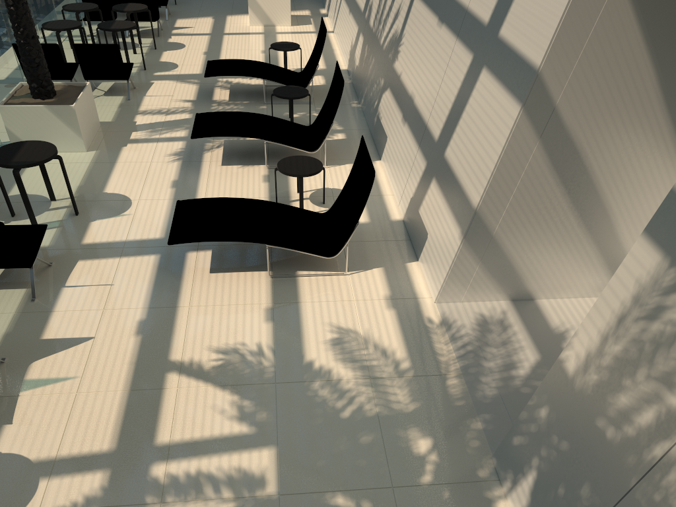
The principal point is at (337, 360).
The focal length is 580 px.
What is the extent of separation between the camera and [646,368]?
9.83 ft

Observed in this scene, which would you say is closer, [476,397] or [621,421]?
[621,421]

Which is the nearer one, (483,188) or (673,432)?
(673,432)

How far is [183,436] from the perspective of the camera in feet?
14.7

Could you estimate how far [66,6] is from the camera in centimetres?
1144

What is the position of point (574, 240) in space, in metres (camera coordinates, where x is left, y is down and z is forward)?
(-2.26, -1.15, 5.50)

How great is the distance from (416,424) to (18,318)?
386 centimetres

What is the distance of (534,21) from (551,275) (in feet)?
7.44

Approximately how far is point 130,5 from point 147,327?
9.64 metres

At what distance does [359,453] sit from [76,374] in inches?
99.6

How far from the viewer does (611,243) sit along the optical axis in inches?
219

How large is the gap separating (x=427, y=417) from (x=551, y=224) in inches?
88.0

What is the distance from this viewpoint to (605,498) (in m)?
3.17

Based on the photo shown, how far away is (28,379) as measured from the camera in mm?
4874

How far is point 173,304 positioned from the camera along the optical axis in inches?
224

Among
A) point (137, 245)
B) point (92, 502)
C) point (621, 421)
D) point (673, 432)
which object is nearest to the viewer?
point (673, 432)

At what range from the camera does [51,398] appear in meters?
4.72

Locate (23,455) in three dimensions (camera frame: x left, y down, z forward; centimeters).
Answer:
(235, 71, 429)

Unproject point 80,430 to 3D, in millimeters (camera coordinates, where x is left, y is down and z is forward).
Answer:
(2002, 546, 4481)

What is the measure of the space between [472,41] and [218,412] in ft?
14.3

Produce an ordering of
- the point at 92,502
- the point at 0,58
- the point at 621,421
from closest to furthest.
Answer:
the point at 621,421
the point at 92,502
the point at 0,58

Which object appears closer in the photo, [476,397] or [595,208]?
[476,397]

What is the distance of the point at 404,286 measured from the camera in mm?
6051
